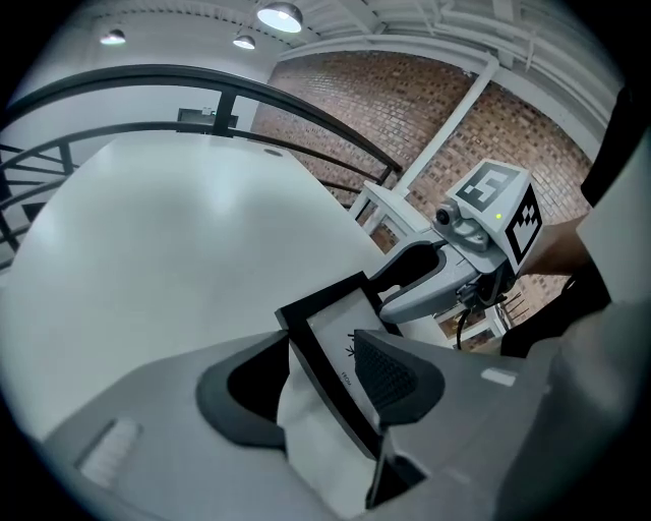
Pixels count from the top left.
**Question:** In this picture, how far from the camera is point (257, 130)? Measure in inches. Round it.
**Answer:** 141 inches

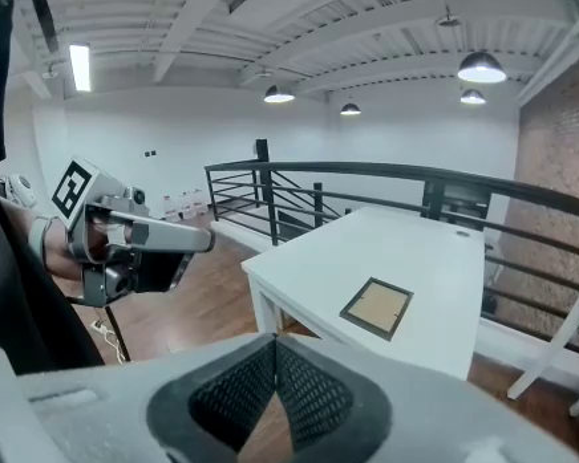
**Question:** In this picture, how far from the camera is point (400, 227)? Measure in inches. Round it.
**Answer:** 31 inches

